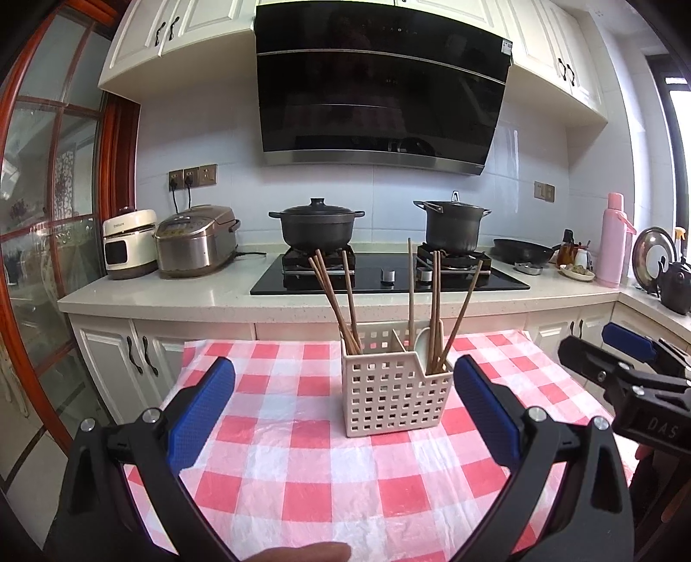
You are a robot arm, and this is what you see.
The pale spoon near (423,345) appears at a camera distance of 371 mm.
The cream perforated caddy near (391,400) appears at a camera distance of 316 mm.
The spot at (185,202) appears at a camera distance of 1018 mm.
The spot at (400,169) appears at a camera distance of 1052 mm.
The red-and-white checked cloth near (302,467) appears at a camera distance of 284 mm.
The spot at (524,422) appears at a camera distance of 65 mm.
